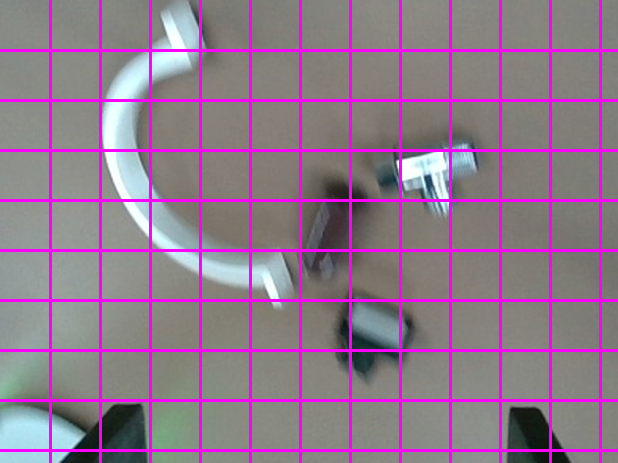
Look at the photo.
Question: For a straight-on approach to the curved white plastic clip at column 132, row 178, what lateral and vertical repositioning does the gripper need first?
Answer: 0.148 meters to the left / 0.060 meters up

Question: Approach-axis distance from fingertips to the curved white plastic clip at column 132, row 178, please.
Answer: about 0.257 meters

